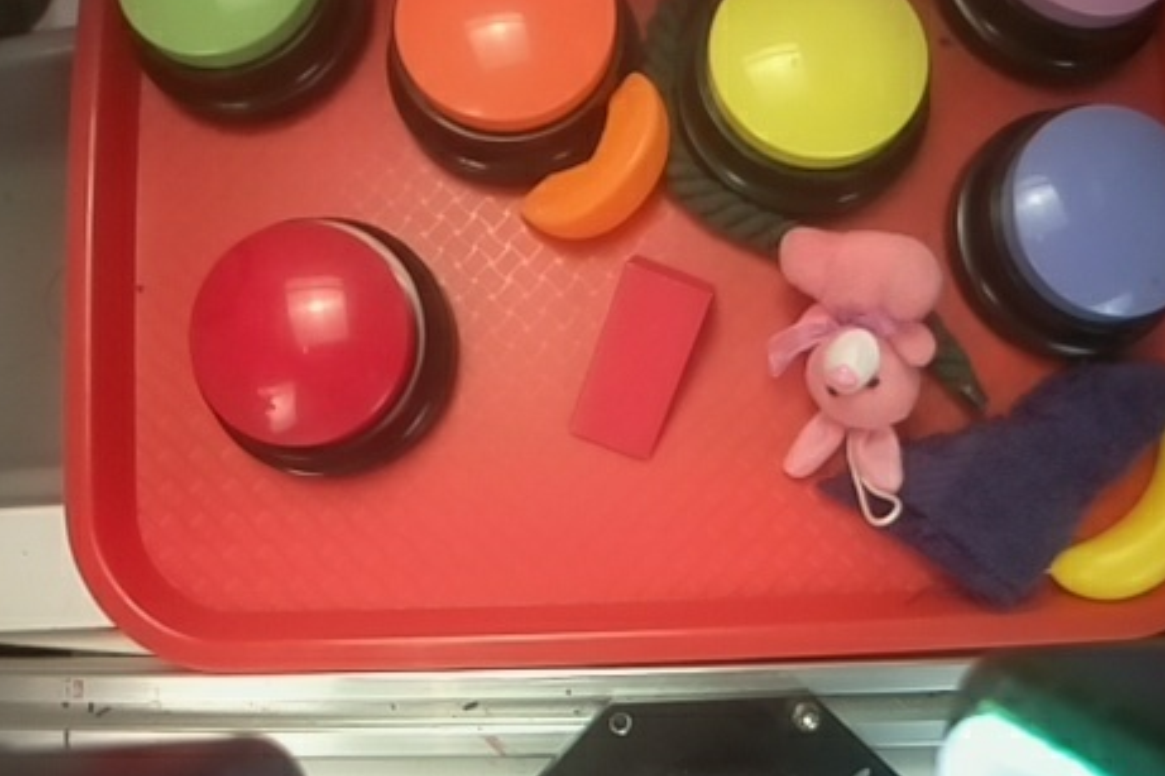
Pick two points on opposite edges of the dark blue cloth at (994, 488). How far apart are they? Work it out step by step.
Physical size ≈ 8.9 cm
Edge pixels: (931, 566), (1095, 364)
Size in pixels = √((1095 − 931)² + (566 − 364)²) = 260 px
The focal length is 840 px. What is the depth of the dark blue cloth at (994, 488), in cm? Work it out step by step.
Distance from the camera = focal length × physical size / size in pixels = 840 × 8.9 / 260 = 28.8 cm
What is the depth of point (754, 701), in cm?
26.6
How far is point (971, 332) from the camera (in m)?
0.291
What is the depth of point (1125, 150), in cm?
26.2
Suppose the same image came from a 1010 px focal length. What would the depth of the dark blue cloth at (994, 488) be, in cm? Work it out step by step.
Distance from the camera = focal length × physical size / size in pixels = 1010 × 8.9 / 260 = 34.6 cm
